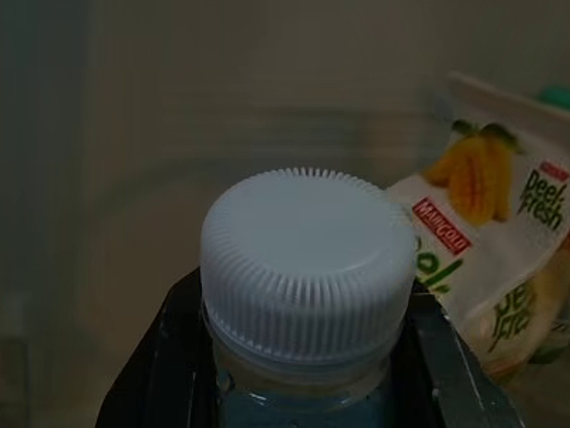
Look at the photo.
<question>Relative to the camera, is the point at (91, 71) nearer than the point at (293, 327)? Return a boolean.</question>
<answer>False</answer>
<question>Where along the depth axis is the ribbed white cap at (306, 262), counting from the camera in cm? No need to be exact.</question>
<answer>7 cm</answer>
<question>How far from the camera would you say the point at (435, 397) is in cm? No need to be exact.</question>
<answer>7 cm</answer>
<question>Tell me how far into the scene the point at (353, 377) sits, measured from the camera. Report lengths in cm. No need to be exact.</question>
<answer>7 cm</answer>
<question>Is distance camera to the point at (94, 26) smaller than 8 cm? Return a boolean.</question>
<answer>False</answer>
<question>I want to know how far the point at (272, 320) is from the camera. Report lengths in cm. No need to be exact.</question>
<answer>7 cm</answer>
<question>distance from camera to the point at (292, 360) in cm? No need to be exact.</question>
<answer>7 cm</answer>
